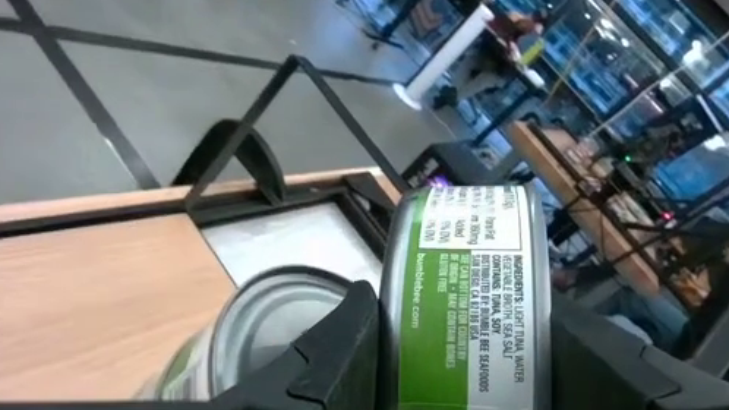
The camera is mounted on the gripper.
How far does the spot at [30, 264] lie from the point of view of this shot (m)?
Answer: 0.24 m, roughly.
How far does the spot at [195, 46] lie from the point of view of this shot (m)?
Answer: 2.19 m, roughly.
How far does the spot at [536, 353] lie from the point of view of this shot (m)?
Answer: 0.08 m, roughly.
